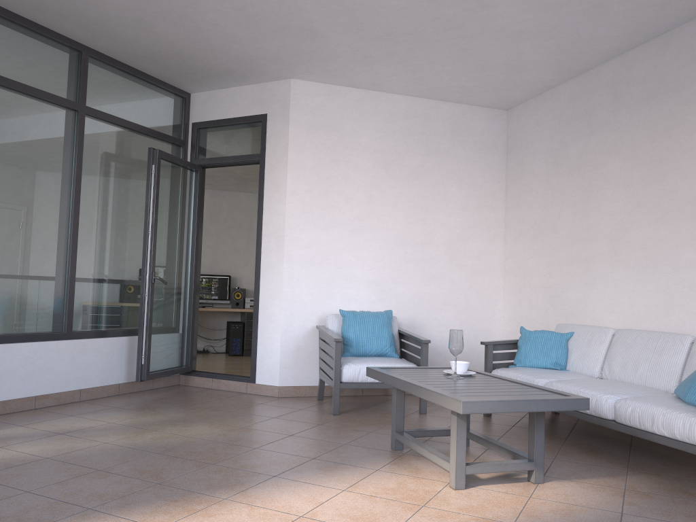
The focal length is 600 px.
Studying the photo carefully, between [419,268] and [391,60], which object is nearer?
[391,60]

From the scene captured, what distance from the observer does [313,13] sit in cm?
424

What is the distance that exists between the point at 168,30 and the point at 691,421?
14.2 ft

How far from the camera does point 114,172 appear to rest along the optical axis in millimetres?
5244

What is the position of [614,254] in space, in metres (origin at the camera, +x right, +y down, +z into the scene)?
(2.08, -0.05, 4.71)

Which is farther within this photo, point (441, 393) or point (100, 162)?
point (100, 162)

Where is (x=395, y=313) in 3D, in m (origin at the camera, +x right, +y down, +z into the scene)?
(0.45, 0.50, 5.77)

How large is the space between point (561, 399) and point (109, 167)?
4.11m

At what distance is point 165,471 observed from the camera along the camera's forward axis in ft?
10.2

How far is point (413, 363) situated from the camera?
16.2 ft

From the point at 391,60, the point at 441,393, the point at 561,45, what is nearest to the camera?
the point at 441,393

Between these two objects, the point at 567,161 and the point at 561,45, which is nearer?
the point at 561,45

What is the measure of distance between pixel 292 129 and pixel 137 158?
1432 millimetres

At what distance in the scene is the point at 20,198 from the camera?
446cm

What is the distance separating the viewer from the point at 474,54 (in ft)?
15.9

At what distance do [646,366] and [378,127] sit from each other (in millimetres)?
3169

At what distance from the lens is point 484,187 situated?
20.1 ft

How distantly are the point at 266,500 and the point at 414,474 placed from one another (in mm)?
875

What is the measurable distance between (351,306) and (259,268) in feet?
3.02

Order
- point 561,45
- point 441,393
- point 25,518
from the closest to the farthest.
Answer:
point 25,518 < point 441,393 < point 561,45

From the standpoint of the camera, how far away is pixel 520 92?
5679 millimetres

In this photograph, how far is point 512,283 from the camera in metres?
6.00

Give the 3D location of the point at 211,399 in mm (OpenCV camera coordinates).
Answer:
(-1171, 1188, 5179)
